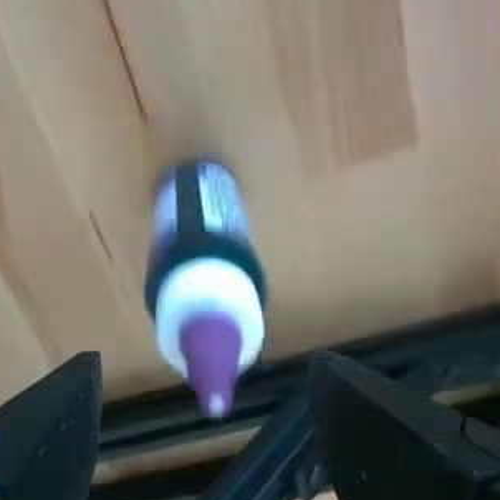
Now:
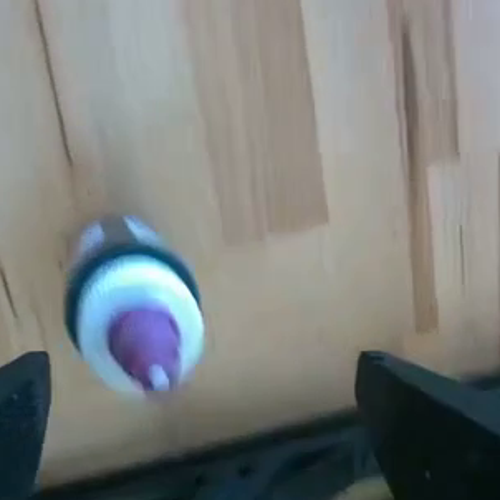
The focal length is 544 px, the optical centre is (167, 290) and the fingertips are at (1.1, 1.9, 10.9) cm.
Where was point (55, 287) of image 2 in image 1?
[141, 236]
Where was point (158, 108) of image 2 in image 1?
[230, 57]
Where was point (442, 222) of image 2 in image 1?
out of view
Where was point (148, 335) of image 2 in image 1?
[209, 358]
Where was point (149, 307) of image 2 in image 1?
[215, 316]
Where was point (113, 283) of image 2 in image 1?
[183, 291]
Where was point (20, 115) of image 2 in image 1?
[91, 77]
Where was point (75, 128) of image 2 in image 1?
[144, 82]
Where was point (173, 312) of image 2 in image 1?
[236, 319]
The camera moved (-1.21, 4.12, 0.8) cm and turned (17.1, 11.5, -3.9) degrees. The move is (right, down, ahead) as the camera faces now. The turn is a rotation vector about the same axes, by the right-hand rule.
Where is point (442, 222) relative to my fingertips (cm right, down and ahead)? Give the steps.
Match in image 1: out of view, so can't triangulate
Estimated depth ≈ 22.4 cm
Right of the camera = (x - centre x) * depth / focal length = (442 - 167) * 22.4 / 544 = 11.3 cm
Down from the camera = (y - centre y) * depth / focal length = (222 - 290) * 22.4 / 544 = -2.8 cm
From the fingertips = (right, down, depth) - fingertips = (11.3, -2.8, 22.4) - (1.1, 1.9, 10.9) = (10.2, -4.7, 11.5) cm
Between the fingers? no
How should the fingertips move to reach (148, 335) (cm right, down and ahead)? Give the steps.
Match in image 1: (209, 358)
Lens distortion: small
Corrected for the turn = (209, 358) rotated by (-17.1, -11.5, 3.9) degrees = (86, 535)
Parallax in y = 535 - 335 = 200 px
Pixels from centre = 535 - 290 = 245 px
Depth = (focal length * move down - pixels from centre * move ahead) / parallax = (544 * 4.12 - 245 * 0.8) / 200 = (2241.28 - 196) / 200 = 2045.28 / 200 = 10.2 cm
Right of the camera = (x - centre x) * depth / focal length = (148 - 167) * 10.2 / 544 = -0.4 cm
Down from the camera = (y - centre y) * depth / focal length = (335 - 290) * 10.2 / 544 = 0.8 cm
From the fingertips = (right, down, depth) - fingertips = (-0.4, 0.8, 10.2) - (1.1, 1.9, 10.9) = (-1.5, -1.1, -0.7) cm
Between the fingers? maybe
